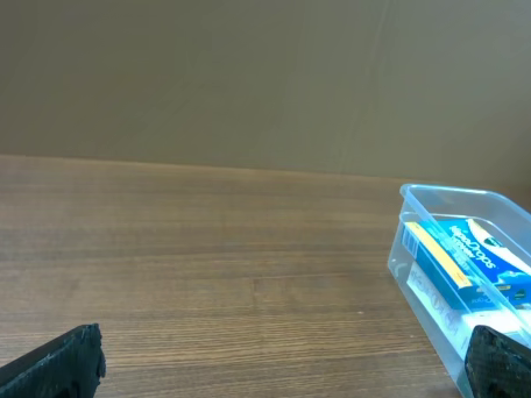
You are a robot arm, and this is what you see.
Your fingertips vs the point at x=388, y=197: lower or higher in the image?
Lower

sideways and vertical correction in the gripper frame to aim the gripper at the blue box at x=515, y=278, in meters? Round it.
0.20 m to the right / 0.12 m down

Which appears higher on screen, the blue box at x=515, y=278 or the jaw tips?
The blue box at x=515, y=278

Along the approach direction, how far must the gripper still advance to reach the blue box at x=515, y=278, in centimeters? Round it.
Around 19 cm

